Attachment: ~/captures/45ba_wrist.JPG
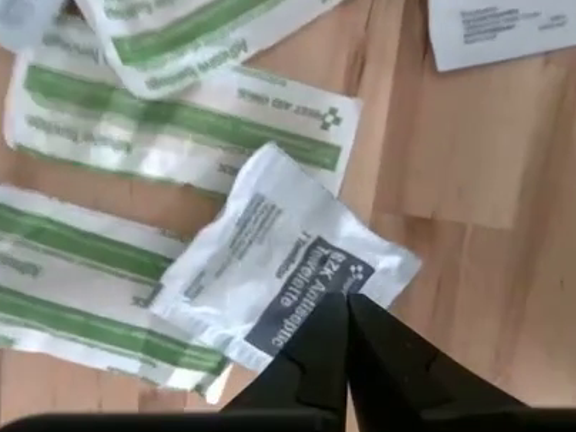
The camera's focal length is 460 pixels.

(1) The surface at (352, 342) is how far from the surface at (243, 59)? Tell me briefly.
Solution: Measured point to point, the surface at (243, 59) and the surface at (352, 342) are 0.076m apart.
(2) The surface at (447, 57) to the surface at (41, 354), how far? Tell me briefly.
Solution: The vector from the surface at (447, 57) to the surface at (41, 354) has a length of 0.134m.
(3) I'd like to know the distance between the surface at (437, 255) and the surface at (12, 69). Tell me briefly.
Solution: The Euclidean distance from the surface at (437, 255) to the surface at (12, 69) measures 0.120m.
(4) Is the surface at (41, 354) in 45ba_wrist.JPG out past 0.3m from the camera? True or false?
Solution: false
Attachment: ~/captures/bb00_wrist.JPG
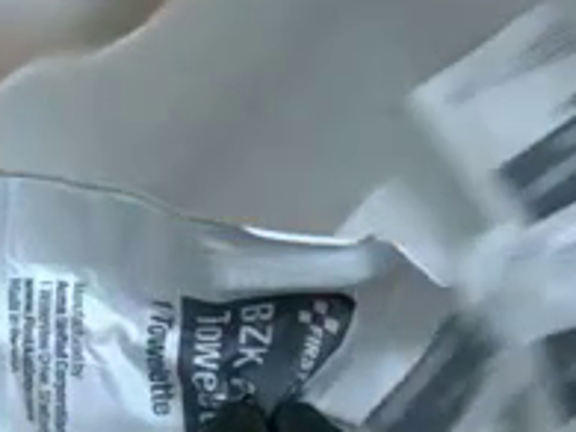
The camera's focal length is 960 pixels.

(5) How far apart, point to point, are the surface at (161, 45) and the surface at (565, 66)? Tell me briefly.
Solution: The Euclidean distance from the surface at (161, 45) to the surface at (565, 66) measures 0.088m.
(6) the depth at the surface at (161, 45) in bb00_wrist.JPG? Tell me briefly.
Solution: The camera sees the surface at (161, 45) in bb00_wrist.JPG at a depth of 0.196m.
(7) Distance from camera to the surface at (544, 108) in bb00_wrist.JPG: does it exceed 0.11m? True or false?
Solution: true
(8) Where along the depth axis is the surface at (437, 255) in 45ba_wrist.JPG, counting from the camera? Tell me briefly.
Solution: The estimated depth of the surface at (437, 255) in 45ba_wrist.JPG from the camera is 0.132m.
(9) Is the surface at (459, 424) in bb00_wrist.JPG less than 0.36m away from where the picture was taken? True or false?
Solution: true
